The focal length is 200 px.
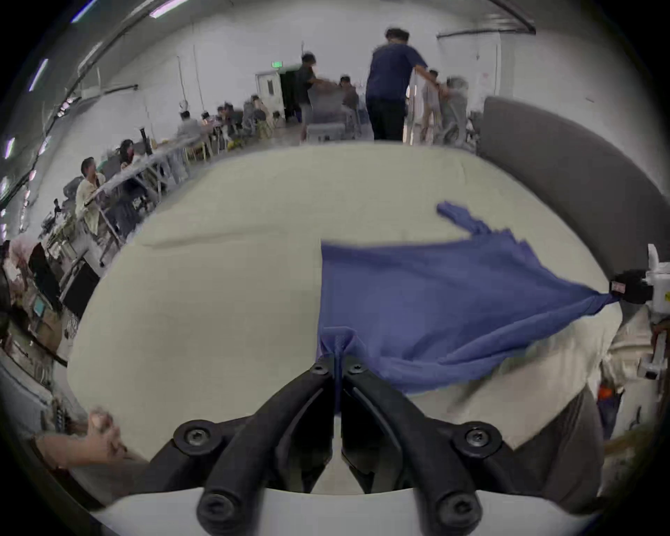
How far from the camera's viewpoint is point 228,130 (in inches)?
125.37

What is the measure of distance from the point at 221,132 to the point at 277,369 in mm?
4983

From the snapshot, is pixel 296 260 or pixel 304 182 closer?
pixel 296 260

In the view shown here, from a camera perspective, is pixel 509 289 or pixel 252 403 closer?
pixel 252 403

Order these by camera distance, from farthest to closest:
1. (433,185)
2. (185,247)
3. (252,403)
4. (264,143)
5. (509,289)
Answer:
(264,143), (433,185), (185,247), (509,289), (252,403)

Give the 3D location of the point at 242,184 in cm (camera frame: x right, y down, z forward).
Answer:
(-36.6, -33.0, 68.4)

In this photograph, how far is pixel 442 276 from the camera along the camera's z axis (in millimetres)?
315

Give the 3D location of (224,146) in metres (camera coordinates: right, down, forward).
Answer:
(-2.500, -2.767, 3.480)

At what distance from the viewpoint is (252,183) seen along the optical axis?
0.679m

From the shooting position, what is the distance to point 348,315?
285mm

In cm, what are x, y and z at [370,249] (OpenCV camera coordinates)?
(6.9, -3.8, 39.3)

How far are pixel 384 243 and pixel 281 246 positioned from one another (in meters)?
0.219

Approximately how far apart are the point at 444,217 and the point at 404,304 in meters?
0.325

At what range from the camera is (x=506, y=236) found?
0.379 metres

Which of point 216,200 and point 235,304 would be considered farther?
point 216,200

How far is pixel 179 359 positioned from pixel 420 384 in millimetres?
359

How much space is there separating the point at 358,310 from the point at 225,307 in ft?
0.760

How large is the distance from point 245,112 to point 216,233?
171.72 inches

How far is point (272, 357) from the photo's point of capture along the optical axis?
10.12 inches

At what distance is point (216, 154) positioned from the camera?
3.486m

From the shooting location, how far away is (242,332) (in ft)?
0.932

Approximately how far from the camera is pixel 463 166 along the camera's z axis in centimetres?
77.5

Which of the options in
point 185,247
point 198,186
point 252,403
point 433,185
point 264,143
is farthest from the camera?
point 264,143
